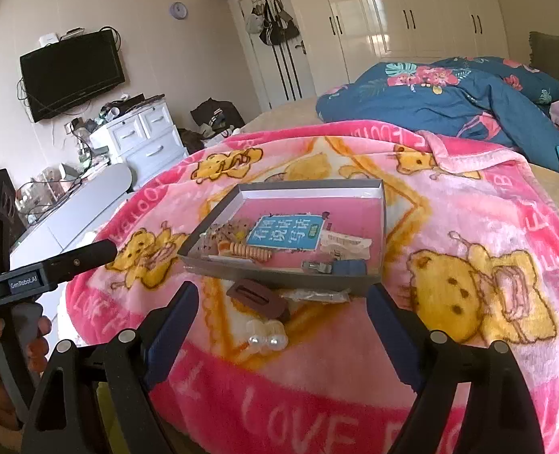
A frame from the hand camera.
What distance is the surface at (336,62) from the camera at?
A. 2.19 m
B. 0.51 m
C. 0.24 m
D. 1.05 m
A.
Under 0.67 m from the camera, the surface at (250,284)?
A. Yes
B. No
A.
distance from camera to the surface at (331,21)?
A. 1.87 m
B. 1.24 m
A.
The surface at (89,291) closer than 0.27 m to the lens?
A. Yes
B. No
B.
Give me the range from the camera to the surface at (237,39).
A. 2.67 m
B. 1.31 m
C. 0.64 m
A.
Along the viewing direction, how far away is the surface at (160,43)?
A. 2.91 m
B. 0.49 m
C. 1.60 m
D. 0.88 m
C.
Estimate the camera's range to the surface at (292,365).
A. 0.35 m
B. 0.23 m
B.
